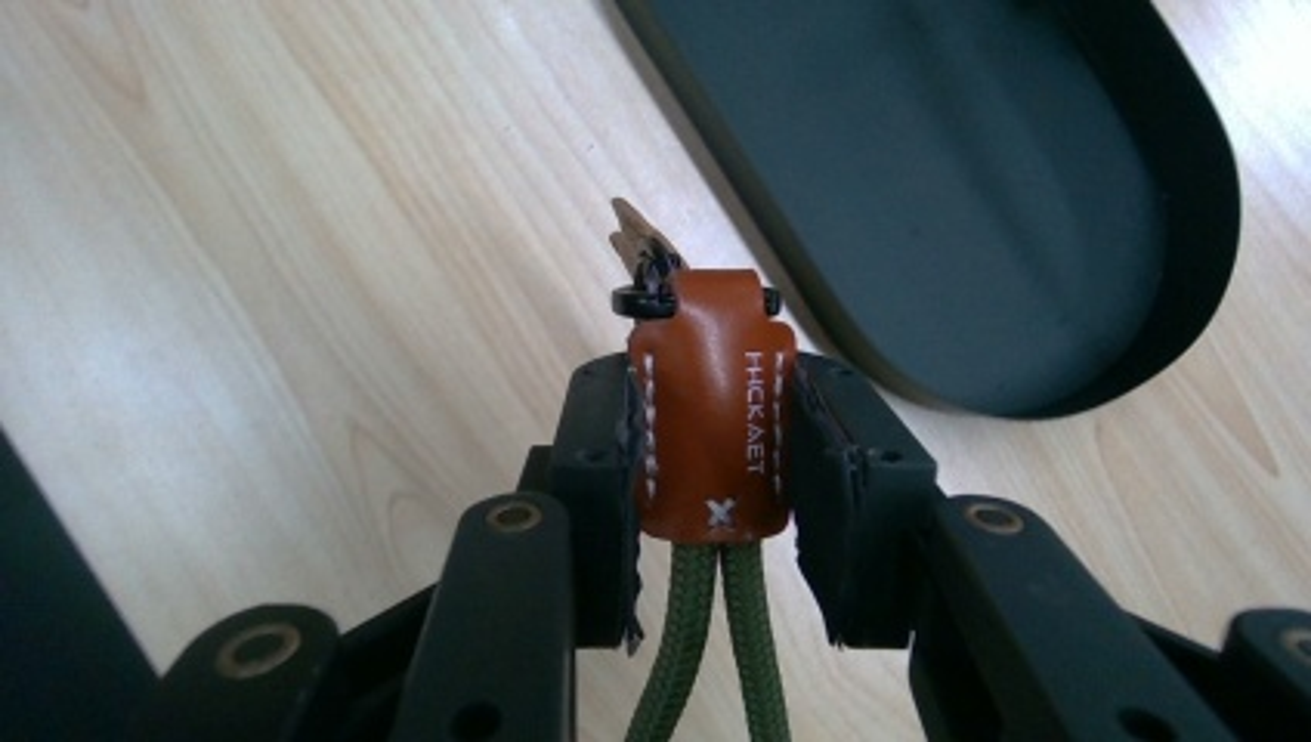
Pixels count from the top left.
<question>Grasp planning: width of the orange-brown leather tag (centimeters)?</question>
<answer>2.0 cm</answer>
<question>From the image, estimate how long the orange-brown leather tag really is. Measure in centimeters.</question>
<answer>3.9 cm</answer>
